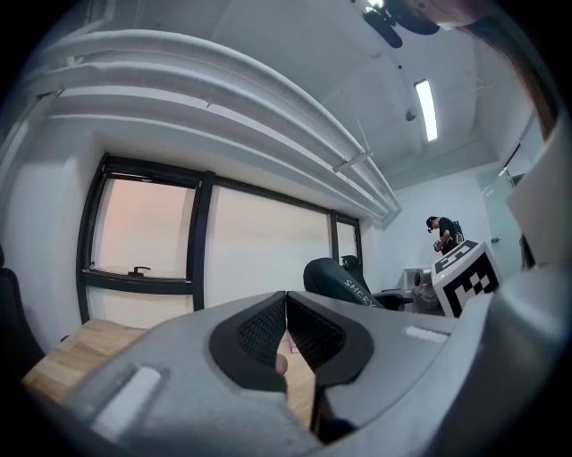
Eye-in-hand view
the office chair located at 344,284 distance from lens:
0.15 m
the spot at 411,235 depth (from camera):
2.37 m
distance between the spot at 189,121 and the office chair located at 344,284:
1.25 m
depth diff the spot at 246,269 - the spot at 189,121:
0.45 m
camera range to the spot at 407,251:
2.37 m
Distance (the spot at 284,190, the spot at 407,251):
3.04 m
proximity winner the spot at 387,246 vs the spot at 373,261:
the spot at 373,261
